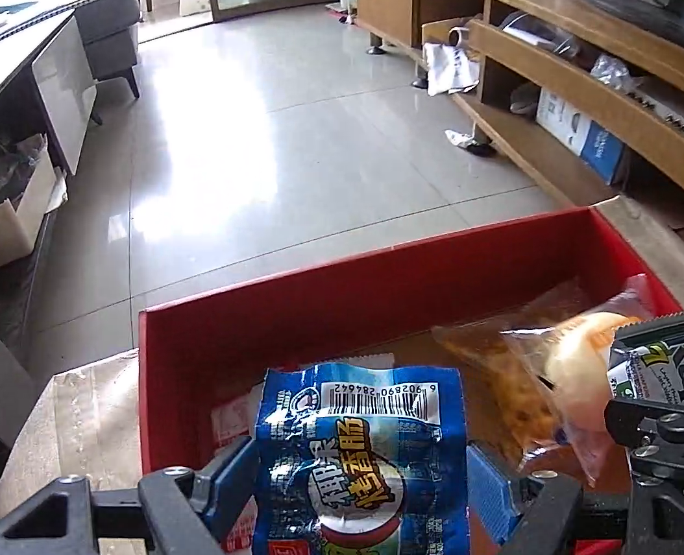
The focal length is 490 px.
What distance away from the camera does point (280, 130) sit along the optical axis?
1127 millimetres

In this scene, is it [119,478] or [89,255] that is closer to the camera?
[119,478]

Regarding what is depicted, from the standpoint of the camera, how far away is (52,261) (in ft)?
2.723

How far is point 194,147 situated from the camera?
1108mm

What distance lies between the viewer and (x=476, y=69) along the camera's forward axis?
3.013 ft

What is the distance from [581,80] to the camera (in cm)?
57.4

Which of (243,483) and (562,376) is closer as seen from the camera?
(243,483)

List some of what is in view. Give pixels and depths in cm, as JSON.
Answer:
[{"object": "red box", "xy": [356, 287], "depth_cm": 26.4}, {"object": "blue sausage packet", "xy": [363, 469], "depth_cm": 13.1}, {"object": "orange snack bag", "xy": [505, 378], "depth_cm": 24.3}, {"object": "wafer pack", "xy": [664, 368], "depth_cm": 15.1}]

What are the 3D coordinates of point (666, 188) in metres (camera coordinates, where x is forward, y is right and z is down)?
(0.661, 0.531, -0.164)

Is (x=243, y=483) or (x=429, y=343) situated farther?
(x=429, y=343)

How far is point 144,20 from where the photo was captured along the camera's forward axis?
254.4cm

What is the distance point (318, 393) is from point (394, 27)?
133.5 centimetres

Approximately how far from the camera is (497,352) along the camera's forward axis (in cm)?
25.3

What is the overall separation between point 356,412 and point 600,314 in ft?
0.462

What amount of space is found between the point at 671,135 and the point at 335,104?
0.915 metres

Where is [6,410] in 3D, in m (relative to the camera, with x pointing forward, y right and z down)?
(0.395, -0.348, 0.125)

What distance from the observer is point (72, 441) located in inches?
10.13

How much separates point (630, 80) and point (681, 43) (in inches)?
5.33
